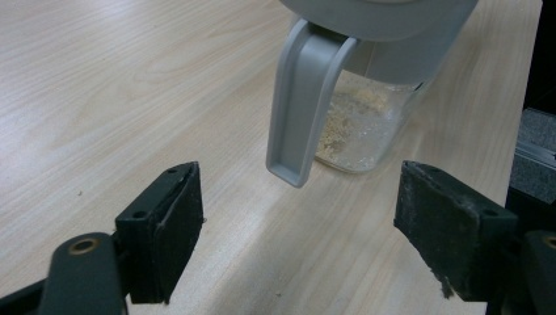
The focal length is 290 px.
- the handle measured width (centimeters): 2.1
- the handle z distance from camera (centimeters): 10.0
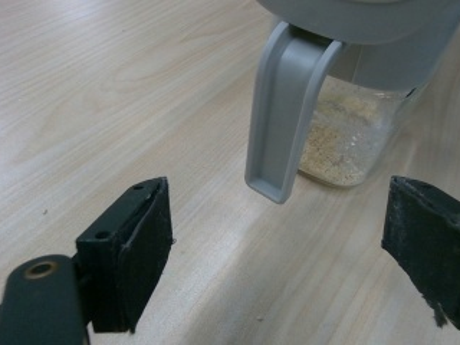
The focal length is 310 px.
- the handle z distance from camera (centimeters): 10.2
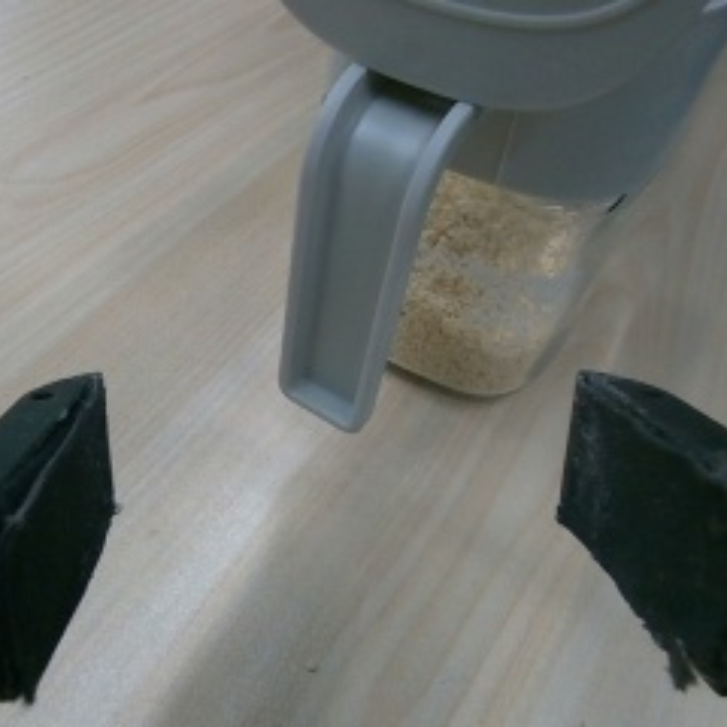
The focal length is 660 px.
- the handle z distance from camera (centimeters): 10.6
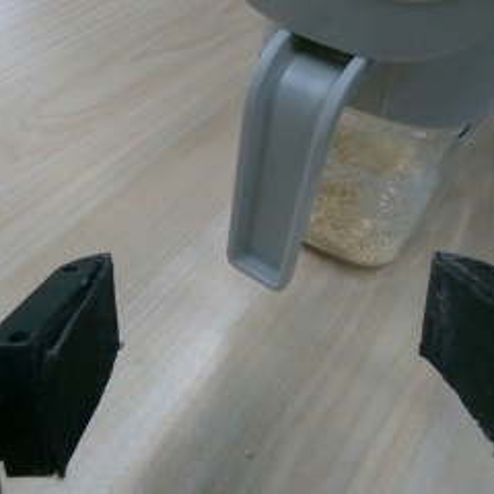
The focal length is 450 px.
- the handle z distance from camera (centimeters): 10.2
